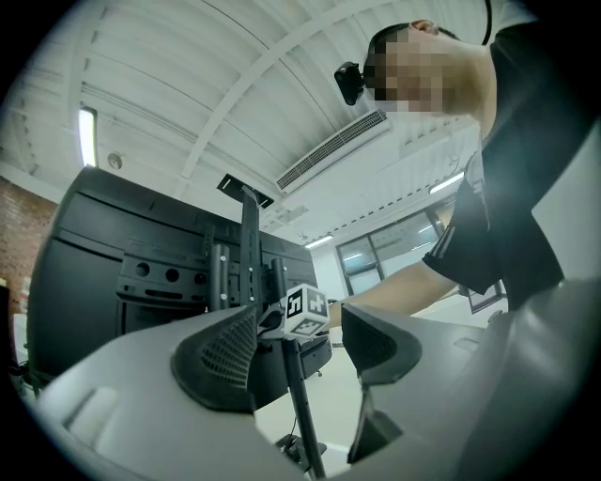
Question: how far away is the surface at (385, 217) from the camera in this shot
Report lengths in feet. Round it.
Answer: 11

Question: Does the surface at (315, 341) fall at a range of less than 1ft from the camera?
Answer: No

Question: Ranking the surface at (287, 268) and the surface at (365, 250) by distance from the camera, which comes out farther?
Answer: surface at (365, 250)

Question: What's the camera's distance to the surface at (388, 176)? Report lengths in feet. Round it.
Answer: 7

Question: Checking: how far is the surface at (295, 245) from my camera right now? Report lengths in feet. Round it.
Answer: 3

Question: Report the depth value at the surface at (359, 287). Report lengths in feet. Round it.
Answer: 11

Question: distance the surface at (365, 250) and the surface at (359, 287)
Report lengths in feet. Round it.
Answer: 3

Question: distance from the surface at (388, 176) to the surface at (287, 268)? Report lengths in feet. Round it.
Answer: 8

